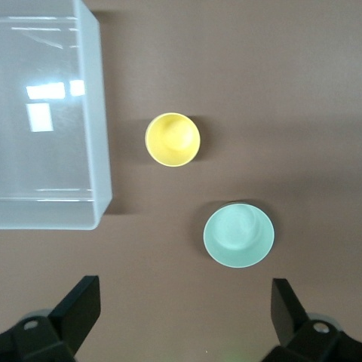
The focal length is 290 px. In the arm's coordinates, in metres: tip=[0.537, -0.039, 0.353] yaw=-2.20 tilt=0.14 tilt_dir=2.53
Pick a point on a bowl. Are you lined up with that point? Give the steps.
Bowl: pixel (238, 235)
Spot straight below the gripper: (197, 174)
Offset right in the image ≈ 0.072 m
Offset up in the image ≈ -0.119 m
Image right, in the arm's axes = (cos(yaw), sin(yaw)) = (cos(-2.20), sin(-2.20)) = (-0.589, -0.808)
Image up, in the arm's axes = (-sin(yaw), cos(yaw)) = (0.808, -0.589)
Move = offset right × image right + offset up × image up = 0.072 × (-0.589, -0.808) + (-0.119) × (0.808, -0.589) = (-0.139, 0.012) m
Goal = tip + move = (0.537, -0.039) + (-0.139, 0.012) = (0.398, -0.027) m
Distance to move = √((-0.139)² + 0.012²) = 0.140 m
Lined up (within 0.02 m)? 0.140 ≥ 0.02, so no
